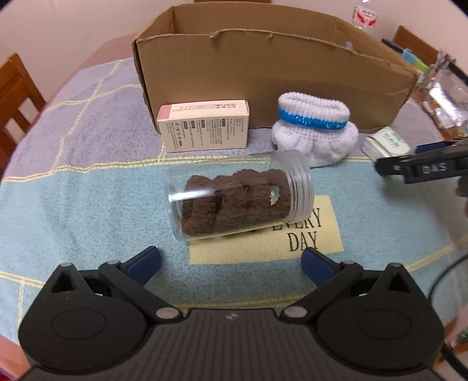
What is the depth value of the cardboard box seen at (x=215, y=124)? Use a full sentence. Seen from the camera, the cardboard box seen at (x=215, y=124) lies at a depth of 17.6 cm.
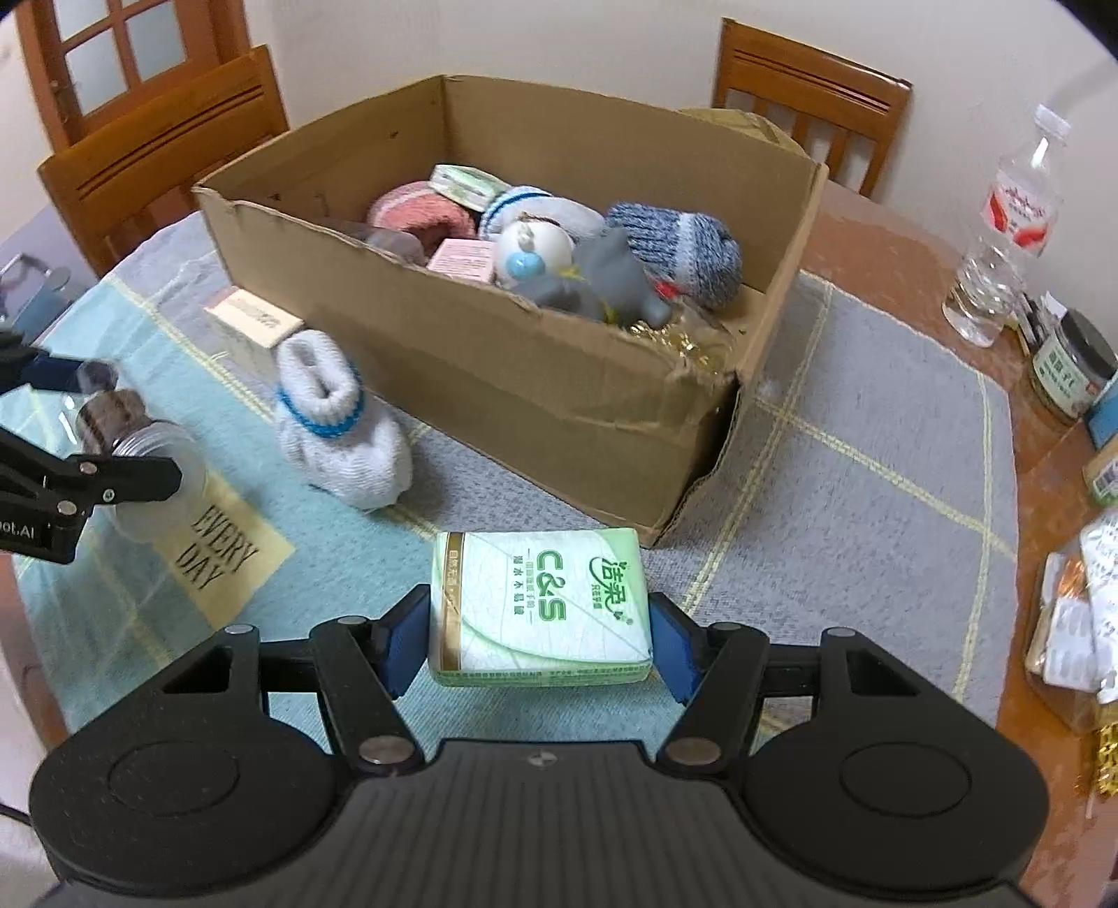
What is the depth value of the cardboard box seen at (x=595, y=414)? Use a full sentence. Seen from the camera, the cardboard box seen at (x=595, y=414) lies at a depth of 15.7 cm.
